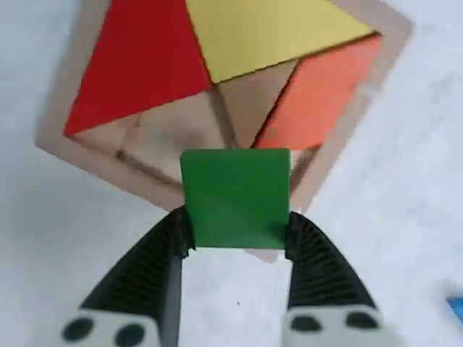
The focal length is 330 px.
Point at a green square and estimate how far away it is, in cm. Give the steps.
Position in the image: (235, 188)
Opposite edges: (185, 199), (289, 199)
Size in pixels = 289 - 185 = 104 px
Actual size ~ 3.6 cm
Distance = focal length * actual size / size in pixels = 330 * 3.6 / 104 = 11.4 cm
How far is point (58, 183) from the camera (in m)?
0.153
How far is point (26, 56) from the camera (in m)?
0.136
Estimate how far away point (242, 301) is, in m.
0.173
